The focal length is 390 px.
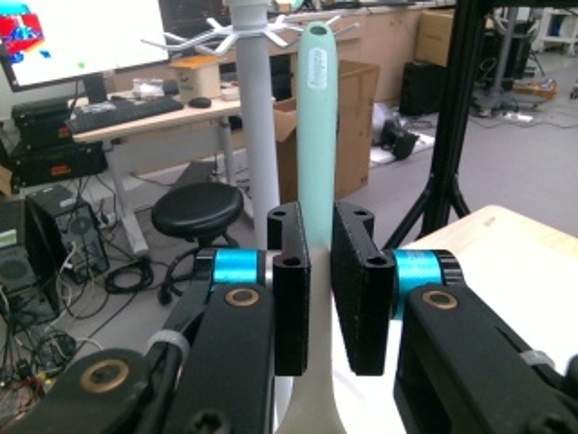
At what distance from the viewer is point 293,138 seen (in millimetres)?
1858

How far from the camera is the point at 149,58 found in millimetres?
1544

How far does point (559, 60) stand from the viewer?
14.673ft

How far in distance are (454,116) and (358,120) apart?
65.0 centimetres

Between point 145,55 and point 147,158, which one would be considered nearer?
point 145,55

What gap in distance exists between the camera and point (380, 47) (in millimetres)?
3074

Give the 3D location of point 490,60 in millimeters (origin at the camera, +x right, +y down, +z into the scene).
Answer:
(1796, -1397, 3530)

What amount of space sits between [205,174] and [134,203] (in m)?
0.488

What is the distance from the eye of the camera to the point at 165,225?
124.7 cm

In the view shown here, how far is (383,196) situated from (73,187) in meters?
1.946

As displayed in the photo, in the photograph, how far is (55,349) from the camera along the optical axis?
4.338ft

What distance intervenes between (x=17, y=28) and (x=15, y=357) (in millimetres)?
1110

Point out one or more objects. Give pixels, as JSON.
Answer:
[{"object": "mint-green utensil handle", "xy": [315, 127]}]

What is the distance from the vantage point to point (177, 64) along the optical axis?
165.2 cm

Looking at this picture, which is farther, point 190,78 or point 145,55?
point 190,78

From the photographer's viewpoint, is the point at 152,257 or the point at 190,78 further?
the point at 152,257

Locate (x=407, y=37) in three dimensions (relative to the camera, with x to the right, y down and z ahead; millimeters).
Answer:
(958, -1460, 3196)

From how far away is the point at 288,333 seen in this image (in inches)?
3.01
